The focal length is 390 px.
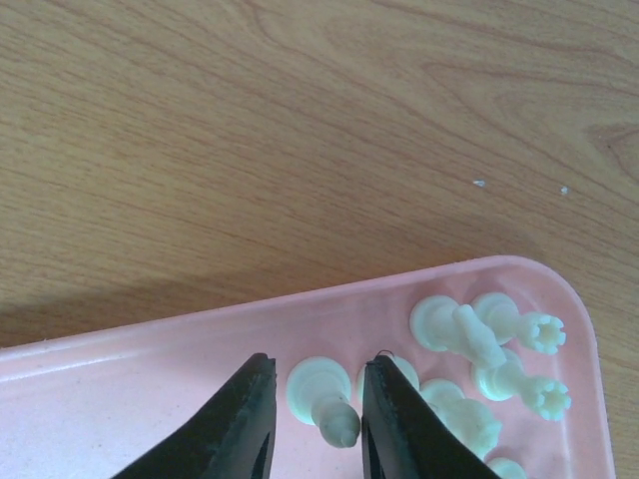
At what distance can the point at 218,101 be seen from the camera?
118 mm

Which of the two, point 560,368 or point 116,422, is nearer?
point 116,422

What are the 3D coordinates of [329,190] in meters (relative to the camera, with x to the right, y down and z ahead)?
(0.003, -0.015, 0.125)

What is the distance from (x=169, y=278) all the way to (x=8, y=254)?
0.042 metres

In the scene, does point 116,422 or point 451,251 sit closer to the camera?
point 116,422

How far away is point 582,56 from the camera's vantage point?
0.145 m

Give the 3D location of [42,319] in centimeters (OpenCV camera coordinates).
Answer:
(-7.7, 2.2, 10.7)

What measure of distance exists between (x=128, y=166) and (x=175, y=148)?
0.014 meters

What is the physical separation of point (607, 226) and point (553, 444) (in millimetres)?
83

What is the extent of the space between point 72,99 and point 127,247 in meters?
0.045

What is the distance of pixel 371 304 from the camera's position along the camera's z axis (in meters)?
0.124

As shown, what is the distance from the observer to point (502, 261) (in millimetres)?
122

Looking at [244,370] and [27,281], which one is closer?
[244,370]

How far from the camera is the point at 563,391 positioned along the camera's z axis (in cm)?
10.7

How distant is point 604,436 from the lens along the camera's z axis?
0.424ft

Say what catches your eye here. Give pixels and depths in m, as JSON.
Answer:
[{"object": "white pawn", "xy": [322, 390], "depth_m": 0.113}]

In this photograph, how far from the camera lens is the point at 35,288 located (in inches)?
4.20

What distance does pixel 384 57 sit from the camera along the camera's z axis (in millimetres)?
129
